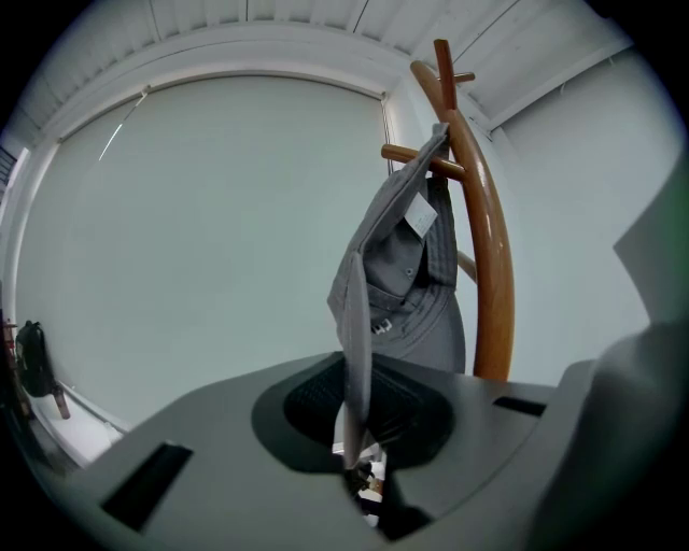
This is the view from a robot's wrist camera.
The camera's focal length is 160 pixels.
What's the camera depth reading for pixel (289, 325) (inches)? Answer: 19.9 inches
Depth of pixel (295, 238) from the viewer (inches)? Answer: 21.3 inches
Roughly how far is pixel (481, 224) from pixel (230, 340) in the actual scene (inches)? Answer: 25.1 inches
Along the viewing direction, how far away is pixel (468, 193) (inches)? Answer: 4.7 inches
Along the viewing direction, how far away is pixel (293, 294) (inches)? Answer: 20.5 inches
